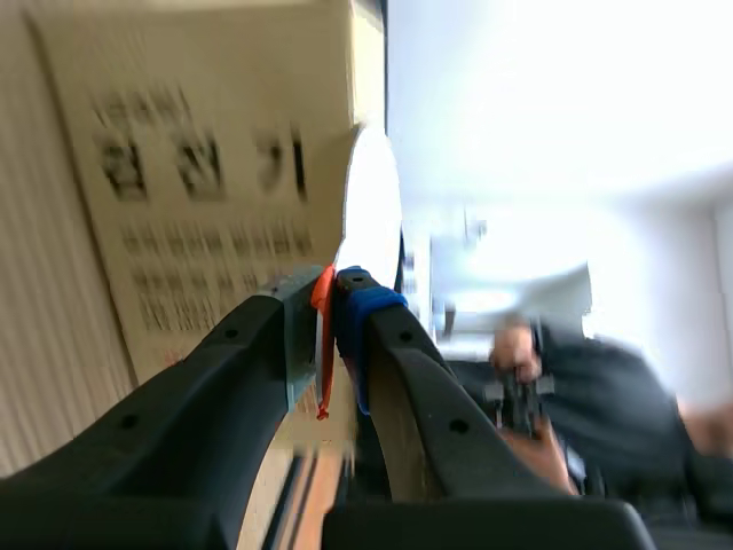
Input: The point at [222, 379] closer than 10 centimetres to the lens?
A) Yes
B) No
Output: A)
Input: what is distance of the point at [436, 191] to the camera
A) 405.2 centimetres
B) 259.4 centimetres
Output: B)
Input: i need the depth for the point at [715, 392]
A) 104.3 centimetres
B) 345.4 centimetres
C) 155.5 centimetres
D) 231.7 centimetres
Output: D)
Input: Distance from the point at [715, 392] to the point at [280, 403]?
A) 292.9 centimetres
B) 592.3 centimetres
Output: A)
Input: From the camera, how far is the point at [277, 186]?
A) 8.8 centimetres
B) 5.2 centimetres
C) 14.9 centimetres
D) 25.4 centimetres
Output: C)
Input: Tell me which of the point at [280, 403] and the point at [191, 312] is more distant from the lens.
A) the point at [280, 403]
B) the point at [191, 312]
Output: B)
